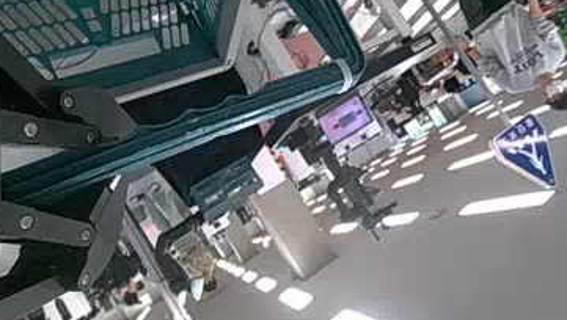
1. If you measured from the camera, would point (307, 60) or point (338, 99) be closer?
Point (338, 99)
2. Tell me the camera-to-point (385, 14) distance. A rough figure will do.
Around 2.3 metres
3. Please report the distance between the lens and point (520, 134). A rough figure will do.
Around 2.4 metres
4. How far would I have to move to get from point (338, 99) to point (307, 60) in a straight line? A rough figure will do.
Around 0.6 metres
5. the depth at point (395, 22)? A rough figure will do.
Around 2.3 metres
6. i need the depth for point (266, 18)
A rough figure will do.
Around 2.0 metres
